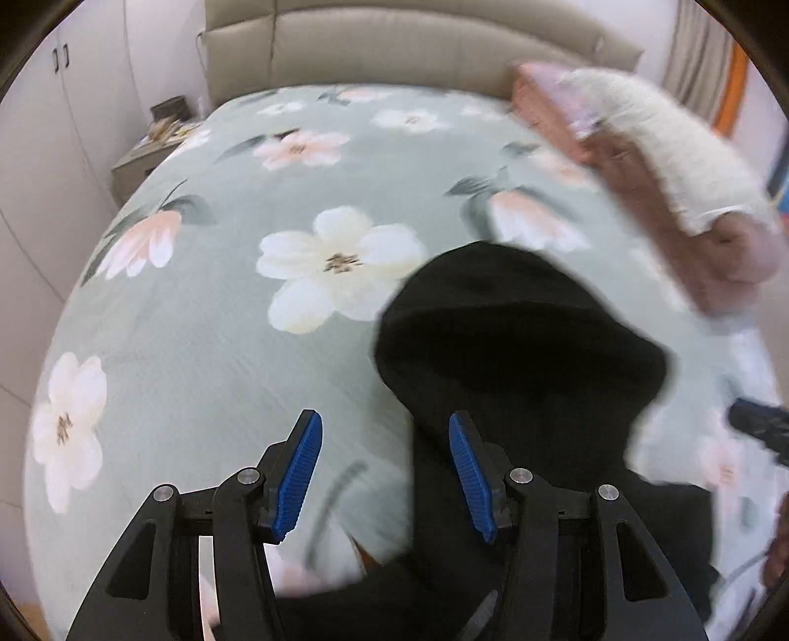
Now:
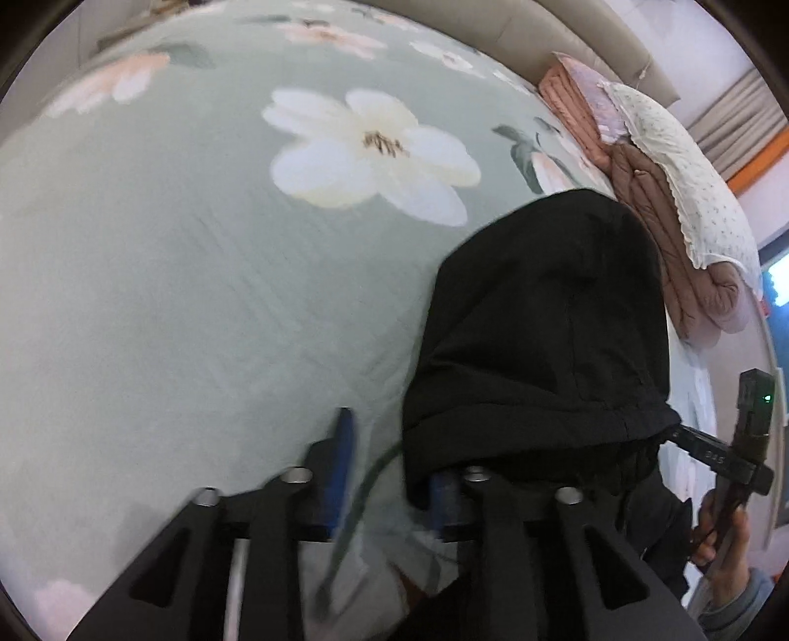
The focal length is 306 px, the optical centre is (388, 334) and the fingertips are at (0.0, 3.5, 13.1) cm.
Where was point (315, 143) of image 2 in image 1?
[293, 283]
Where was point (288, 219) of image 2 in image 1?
[280, 348]
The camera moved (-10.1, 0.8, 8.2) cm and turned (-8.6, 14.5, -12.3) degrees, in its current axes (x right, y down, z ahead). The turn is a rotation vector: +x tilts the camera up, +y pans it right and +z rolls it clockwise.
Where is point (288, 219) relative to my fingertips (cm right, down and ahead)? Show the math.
Same point in image 1: (280, 348)
Lens distortion: small
Corrected for the turn = (280, 348) rotated by (8.6, -14.5, 12.3) degrees = (185, 265)
Disparity in x = 185 - 288 = -103 px
Pixels from centre = 185 - 388 = -203 px
Depth = (focal length × move right - pixels from centre × move ahead) / disparity = (306 × (-10.1) - (-203) × 8.2) / (-103) = (-3090.6 - (-1664.6)) / (-103) = -1426 / (-103) = 13.8 cm
Right of the camera ≈ -5.0 cm
Down from the camera ≈ -5.7 cm
From the fingertips = (right, down, depth) - fingertips = (-5.0, -5.7, 13.8) - (0.0, 3.5, 13.1) = (-5.0, -9.2, 0.7) cm
Between the fingers? no
